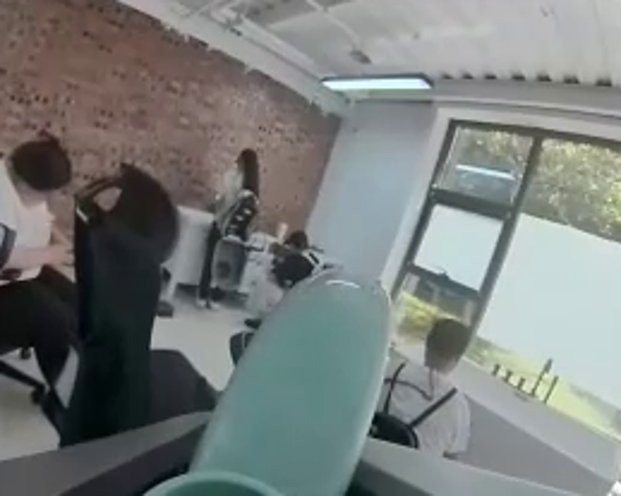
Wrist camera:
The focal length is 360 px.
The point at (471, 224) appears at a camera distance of 5.4 metres.
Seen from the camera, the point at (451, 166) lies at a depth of 5.7 metres.
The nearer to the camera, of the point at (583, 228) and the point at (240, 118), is the point at (583, 228).
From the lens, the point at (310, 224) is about 7.2 metres away.
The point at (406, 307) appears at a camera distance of 6.0 metres.
